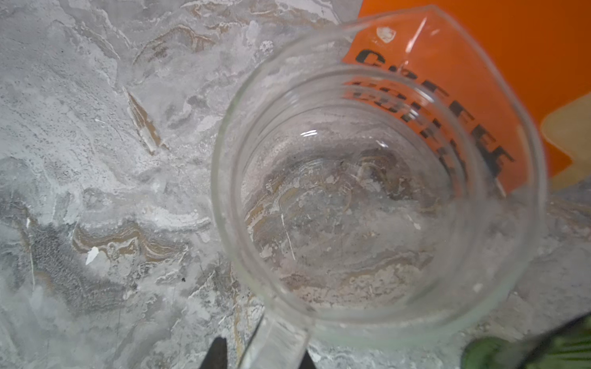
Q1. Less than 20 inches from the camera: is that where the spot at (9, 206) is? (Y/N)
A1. Y

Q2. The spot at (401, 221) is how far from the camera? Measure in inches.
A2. 6.3 inches

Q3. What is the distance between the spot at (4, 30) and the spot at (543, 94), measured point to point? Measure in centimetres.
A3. 37.1 centimetres

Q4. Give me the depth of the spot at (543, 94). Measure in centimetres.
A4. 10.7 centimetres

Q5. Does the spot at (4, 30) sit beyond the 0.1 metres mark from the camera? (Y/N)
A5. Y

